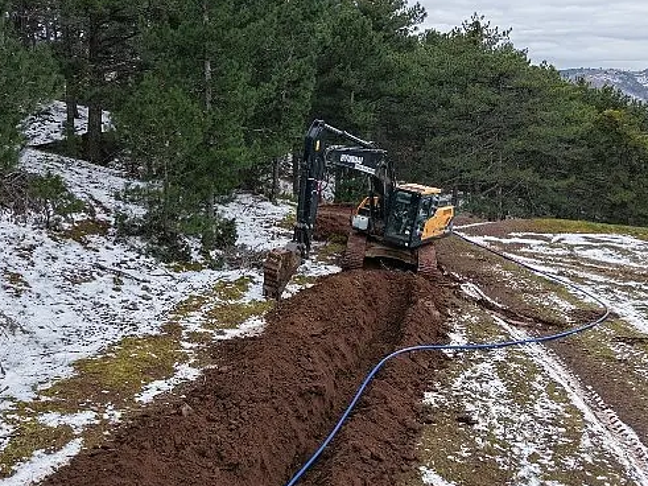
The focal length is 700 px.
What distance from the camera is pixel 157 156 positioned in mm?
14064

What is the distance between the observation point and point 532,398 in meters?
10.4

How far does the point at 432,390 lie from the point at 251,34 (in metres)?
9.01

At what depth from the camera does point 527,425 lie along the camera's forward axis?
31.1 ft

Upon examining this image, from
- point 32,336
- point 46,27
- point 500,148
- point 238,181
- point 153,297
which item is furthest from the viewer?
point 500,148

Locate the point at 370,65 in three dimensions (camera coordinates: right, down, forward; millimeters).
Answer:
(1745, -6691, 26284)

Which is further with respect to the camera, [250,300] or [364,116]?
[364,116]

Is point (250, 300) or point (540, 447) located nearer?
point (540, 447)

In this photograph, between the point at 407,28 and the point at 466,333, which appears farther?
the point at 407,28

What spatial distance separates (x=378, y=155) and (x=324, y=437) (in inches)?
317

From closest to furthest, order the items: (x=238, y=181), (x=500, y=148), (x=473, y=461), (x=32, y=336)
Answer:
1. (x=473, y=461)
2. (x=32, y=336)
3. (x=238, y=181)
4. (x=500, y=148)

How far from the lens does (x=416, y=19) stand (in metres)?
34.6

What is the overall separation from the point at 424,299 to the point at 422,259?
2.00 metres

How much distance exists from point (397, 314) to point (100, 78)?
10881mm

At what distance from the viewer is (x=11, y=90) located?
9.39m

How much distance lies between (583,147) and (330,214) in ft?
62.1

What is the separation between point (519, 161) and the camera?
113 ft

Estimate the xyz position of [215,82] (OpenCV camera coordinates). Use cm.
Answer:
(-233, -345, 1512)

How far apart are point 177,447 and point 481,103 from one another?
25065 mm

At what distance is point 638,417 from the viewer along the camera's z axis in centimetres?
1003

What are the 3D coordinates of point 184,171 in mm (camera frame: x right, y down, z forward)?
(-2921, -1504, 14692)

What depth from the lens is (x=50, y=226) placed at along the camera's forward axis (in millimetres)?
14791

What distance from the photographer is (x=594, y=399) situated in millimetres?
10585
